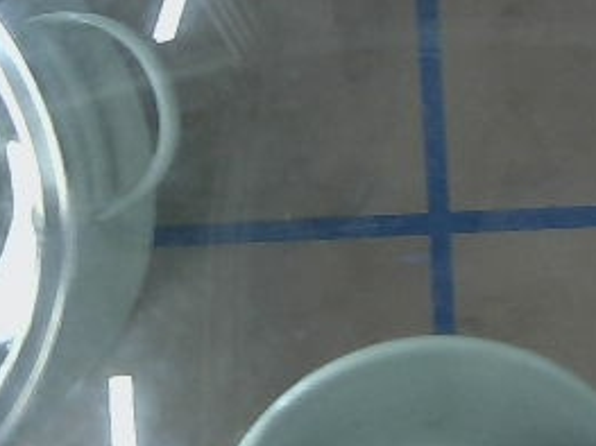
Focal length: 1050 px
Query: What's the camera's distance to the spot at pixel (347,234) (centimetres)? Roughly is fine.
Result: 52 cm.
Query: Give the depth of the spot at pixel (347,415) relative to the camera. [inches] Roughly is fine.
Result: 6 in.
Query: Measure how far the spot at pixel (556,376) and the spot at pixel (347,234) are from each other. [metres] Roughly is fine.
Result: 0.36 m.
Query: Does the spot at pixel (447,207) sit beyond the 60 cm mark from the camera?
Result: No.
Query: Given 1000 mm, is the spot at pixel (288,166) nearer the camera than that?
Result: Yes.
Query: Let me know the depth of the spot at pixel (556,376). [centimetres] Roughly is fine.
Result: 16 cm.
